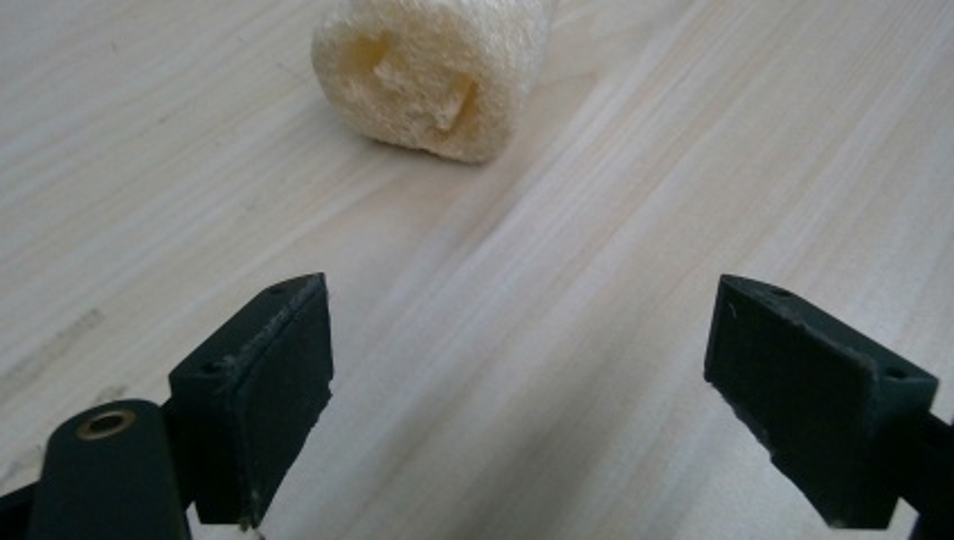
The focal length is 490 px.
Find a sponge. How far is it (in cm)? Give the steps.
Position in the image: (433, 70)
Opposite edges: (320, 82), (532, 82)
Size in the image = 532 − 320 = 212 px
Real size ≈ 6.3 cm
Distance = focal length × real size ÷ size in the image = 490 × 6.3 ÷ 212 = 14.6 cm
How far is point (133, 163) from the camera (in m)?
0.174
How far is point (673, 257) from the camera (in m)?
0.154
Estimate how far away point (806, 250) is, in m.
0.155
